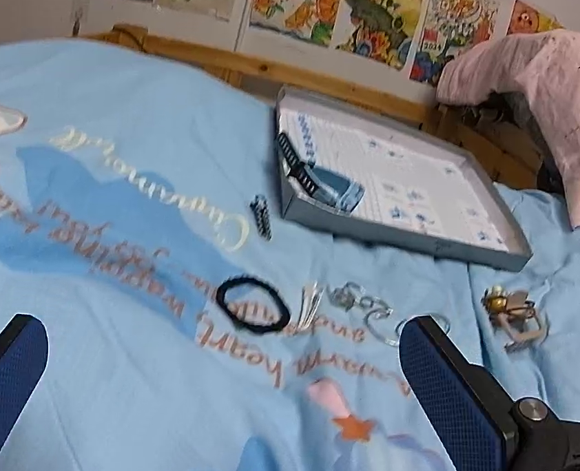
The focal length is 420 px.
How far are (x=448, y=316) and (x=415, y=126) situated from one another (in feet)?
3.561

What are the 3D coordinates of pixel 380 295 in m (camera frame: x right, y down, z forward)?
(0.083, 0.054, 0.379)

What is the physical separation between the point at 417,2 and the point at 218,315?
49.34 inches

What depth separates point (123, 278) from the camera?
0.813ft

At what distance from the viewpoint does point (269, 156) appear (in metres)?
0.482

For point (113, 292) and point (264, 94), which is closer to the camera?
point (113, 292)

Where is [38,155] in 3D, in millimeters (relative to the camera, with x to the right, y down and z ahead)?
(-191, -60, 280)

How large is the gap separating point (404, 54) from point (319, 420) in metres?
1.267

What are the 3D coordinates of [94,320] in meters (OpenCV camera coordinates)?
(-0.104, 0.048, 0.211)

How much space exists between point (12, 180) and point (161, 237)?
0.119 meters

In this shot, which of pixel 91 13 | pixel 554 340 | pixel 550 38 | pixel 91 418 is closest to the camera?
pixel 91 418

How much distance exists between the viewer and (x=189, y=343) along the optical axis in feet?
0.793

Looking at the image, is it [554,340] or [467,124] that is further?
[467,124]

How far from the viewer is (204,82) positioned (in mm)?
506

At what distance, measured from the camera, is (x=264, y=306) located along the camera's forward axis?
31.6 cm

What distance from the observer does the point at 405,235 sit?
1.436 feet

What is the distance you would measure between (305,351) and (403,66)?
3.953ft

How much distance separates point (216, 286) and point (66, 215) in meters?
0.120

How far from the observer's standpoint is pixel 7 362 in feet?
0.255

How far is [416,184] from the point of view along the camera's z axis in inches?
22.30

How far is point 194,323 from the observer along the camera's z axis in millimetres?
263

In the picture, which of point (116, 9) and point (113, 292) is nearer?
point (113, 292)

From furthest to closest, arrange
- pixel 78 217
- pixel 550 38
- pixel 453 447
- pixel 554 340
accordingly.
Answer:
pixel 550 38, pixel 554 340, pixel 78 217, pixel 453 447
